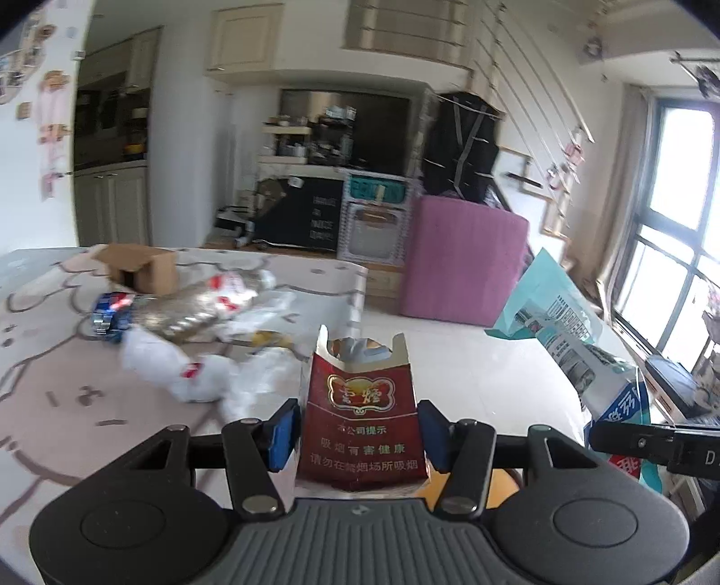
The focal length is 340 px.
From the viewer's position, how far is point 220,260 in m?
0.639

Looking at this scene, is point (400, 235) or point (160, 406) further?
point (400, 235)

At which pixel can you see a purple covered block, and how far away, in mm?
(463, 261), 1920 mm

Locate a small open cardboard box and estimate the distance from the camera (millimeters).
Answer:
(139, 266), 393 millimeters

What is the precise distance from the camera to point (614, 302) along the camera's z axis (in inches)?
90.40

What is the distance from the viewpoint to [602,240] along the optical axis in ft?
7.421

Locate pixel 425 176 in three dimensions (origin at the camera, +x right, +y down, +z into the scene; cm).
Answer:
(38.6, -90.1, 182.5)

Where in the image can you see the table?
(53, 405)

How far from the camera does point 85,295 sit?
1.520ft

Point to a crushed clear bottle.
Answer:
(188, 310)

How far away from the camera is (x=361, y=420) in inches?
4.83

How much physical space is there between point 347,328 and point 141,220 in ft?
7.957

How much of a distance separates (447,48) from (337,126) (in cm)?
89.5

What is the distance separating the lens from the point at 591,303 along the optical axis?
2.268 meters

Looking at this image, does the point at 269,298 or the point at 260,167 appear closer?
the point at 269,298

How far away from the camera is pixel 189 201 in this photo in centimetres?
198.1

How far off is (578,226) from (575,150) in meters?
0.863

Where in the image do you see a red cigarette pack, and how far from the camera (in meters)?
[360,414], 0.124 meters

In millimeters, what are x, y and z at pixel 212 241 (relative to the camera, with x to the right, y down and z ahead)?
(-1077, -630, 2228)

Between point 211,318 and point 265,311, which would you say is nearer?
point 211,318

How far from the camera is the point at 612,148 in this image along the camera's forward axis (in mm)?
1946

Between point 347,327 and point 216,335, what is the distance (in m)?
0.175

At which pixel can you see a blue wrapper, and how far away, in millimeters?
[110,315], 361 millimeters
